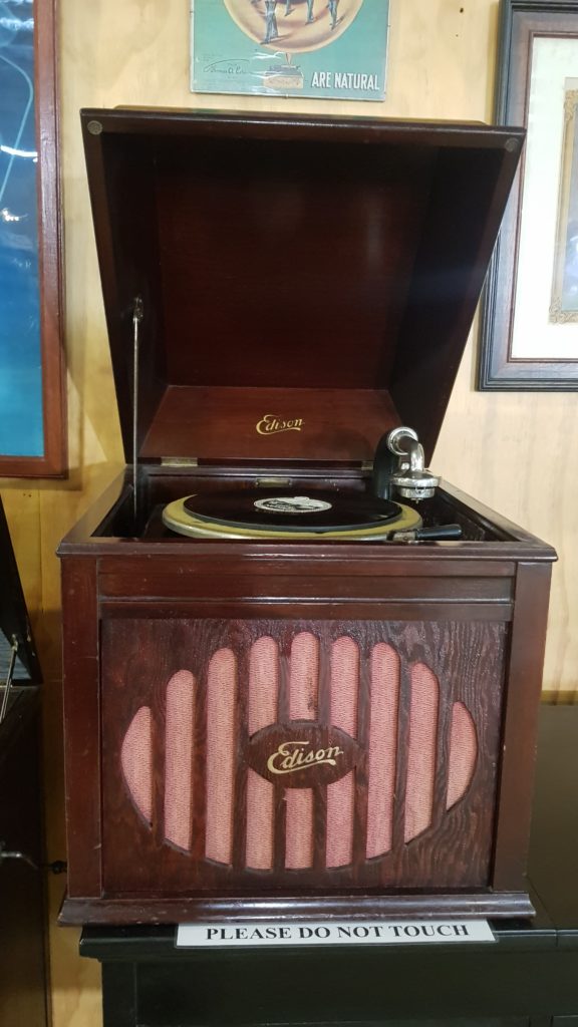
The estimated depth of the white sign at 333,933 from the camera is 104.4 cm.
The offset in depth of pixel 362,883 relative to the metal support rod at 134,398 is -21.4 cm.
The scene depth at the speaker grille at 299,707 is 102.2 cm.
